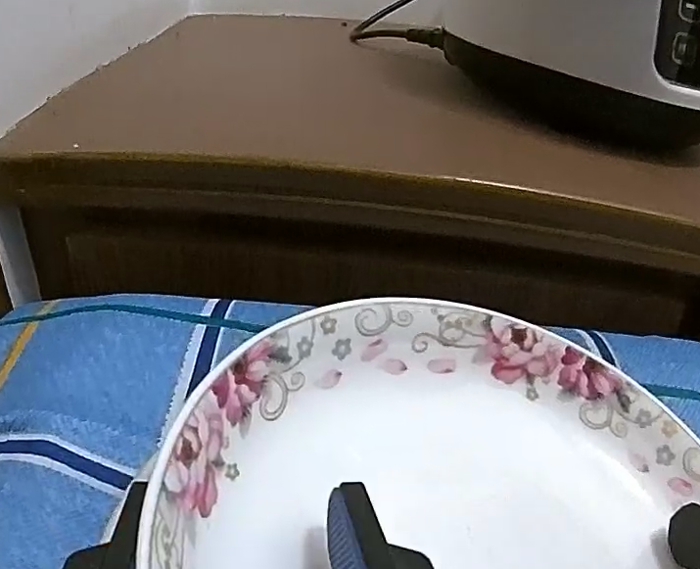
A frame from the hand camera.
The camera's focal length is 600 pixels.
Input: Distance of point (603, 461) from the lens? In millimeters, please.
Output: Approx. 169 millimeters
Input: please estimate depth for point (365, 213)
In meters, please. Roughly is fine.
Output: Approx. 0.26 meters
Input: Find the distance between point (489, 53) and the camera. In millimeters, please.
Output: Approx. 328 millimeters
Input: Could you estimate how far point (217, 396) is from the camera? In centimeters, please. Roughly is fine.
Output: Approx. 12 centimeters
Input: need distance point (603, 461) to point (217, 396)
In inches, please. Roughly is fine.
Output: Approx. 5 inches
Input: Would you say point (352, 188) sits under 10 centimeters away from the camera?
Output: No
